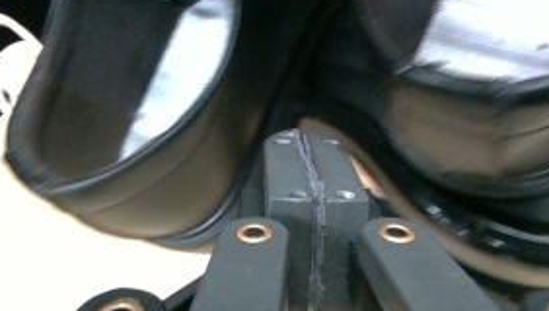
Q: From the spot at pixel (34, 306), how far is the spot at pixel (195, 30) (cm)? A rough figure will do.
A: 26cm
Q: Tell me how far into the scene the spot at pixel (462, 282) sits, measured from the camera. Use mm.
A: 61mm from the camera.
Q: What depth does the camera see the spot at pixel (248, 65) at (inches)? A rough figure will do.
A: 6in, roughly.
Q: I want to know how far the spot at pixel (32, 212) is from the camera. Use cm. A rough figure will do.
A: 38cm, roughly.
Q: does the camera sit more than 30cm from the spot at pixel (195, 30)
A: no
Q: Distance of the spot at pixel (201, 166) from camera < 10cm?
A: no
